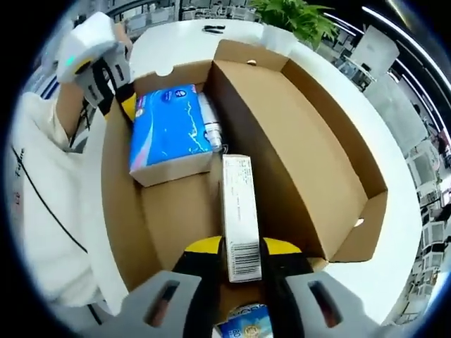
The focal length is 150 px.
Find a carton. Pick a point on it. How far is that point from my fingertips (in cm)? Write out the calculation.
Where the fingertips would meet: at (249, 232), depth: about 12.8 cm
Carton: at (238, 204), depth: about 12.6 cm
Ahead = object depth - fingertip depth = 12.6 - 12.8 = -0.2 cm
Right of the fingertips: about -1.0 cm
Down from the fingertips: about -2.7 cm
Straight-line distance = sqrt(ahead^2 + right^2 + down^2) = sqrt((-0.2)^2 + (-1.0)^2 + (-2.7)^2) = 2.9 cm
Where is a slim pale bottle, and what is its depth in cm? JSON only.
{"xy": [211, 123], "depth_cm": 19.9}
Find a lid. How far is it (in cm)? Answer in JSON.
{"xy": [296, 148], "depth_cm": 13.5}
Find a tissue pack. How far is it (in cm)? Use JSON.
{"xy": [169, 130], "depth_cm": 15.3}
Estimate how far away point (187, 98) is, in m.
0.180
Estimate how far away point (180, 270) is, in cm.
6.0
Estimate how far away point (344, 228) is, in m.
0.114
